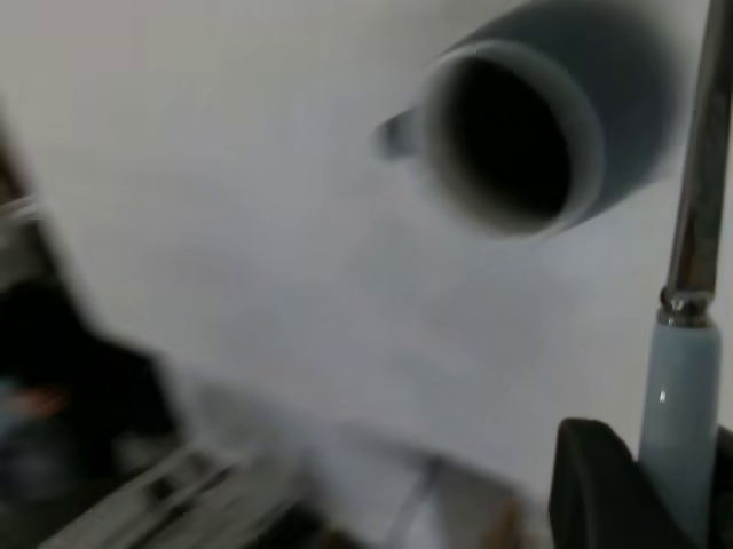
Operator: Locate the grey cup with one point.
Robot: x=631, y=81
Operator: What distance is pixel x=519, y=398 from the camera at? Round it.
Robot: 45 cm
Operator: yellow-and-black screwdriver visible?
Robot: No
